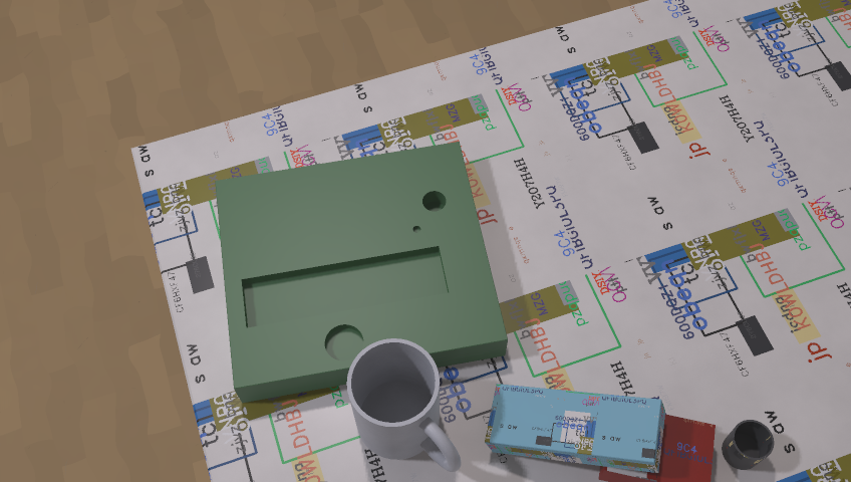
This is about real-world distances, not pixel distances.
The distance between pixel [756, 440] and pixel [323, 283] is 362 millimetres.
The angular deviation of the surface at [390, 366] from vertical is 0 deg.
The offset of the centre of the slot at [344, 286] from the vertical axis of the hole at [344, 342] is 49 millimetres.
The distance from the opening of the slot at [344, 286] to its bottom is 10 millimetres.
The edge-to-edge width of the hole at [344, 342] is 31 millimetres.
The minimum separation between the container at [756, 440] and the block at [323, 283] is 180 millimetres.
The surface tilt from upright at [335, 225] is 90 deg.
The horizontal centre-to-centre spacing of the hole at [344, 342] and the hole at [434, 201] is 147 millimetres.
